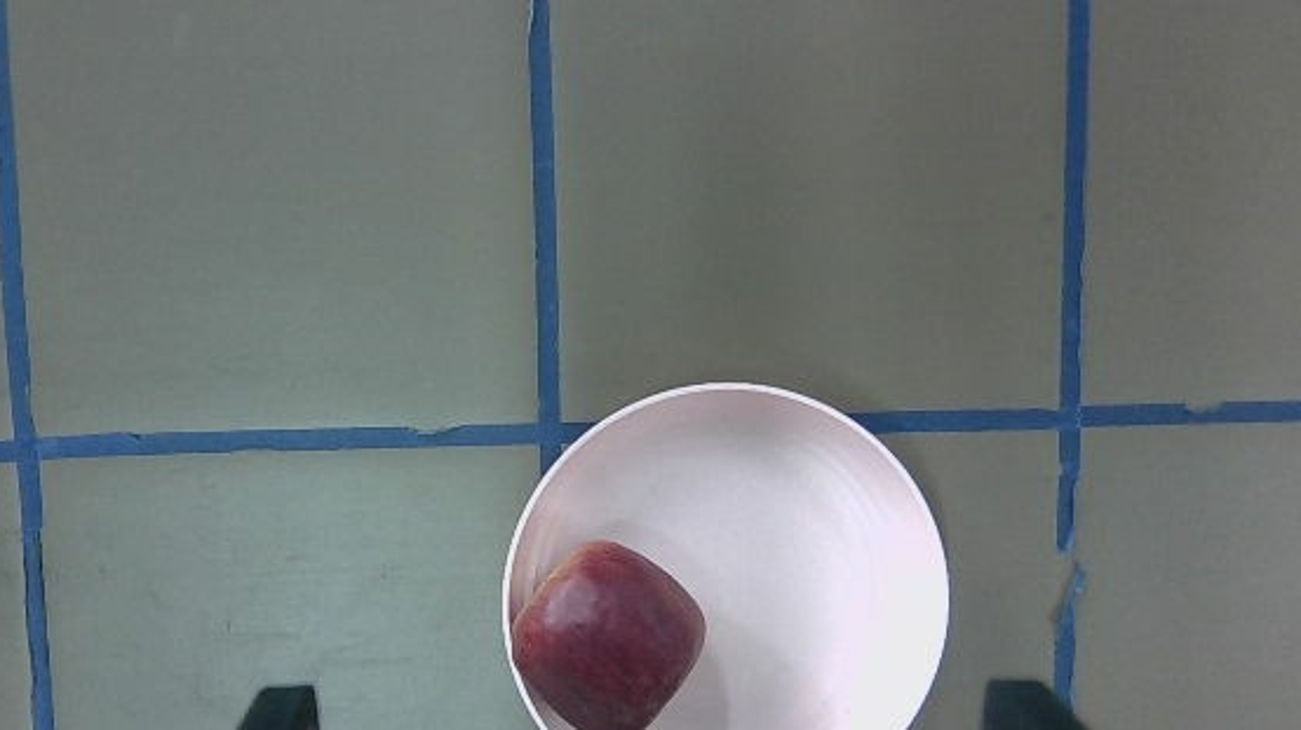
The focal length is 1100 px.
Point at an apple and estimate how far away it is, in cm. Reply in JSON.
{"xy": [609, 637], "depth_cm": 43.3}
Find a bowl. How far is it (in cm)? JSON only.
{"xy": [787, 519], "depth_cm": 50.3}
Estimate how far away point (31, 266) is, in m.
0.493
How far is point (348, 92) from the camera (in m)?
0.488
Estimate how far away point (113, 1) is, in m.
0.483
